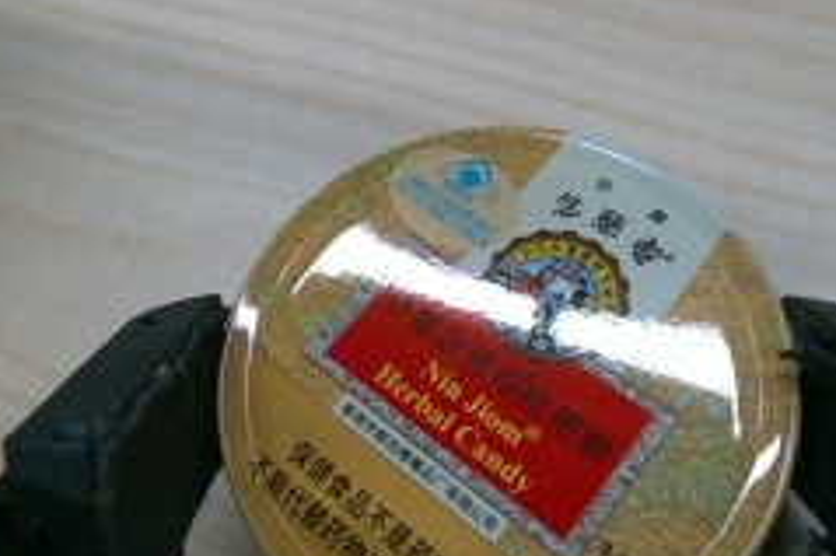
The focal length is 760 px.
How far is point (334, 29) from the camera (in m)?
0.150
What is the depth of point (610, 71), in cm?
13.9
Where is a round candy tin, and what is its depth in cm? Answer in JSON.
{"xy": [508, 375], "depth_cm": 7.7}
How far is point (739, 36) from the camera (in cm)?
13.9
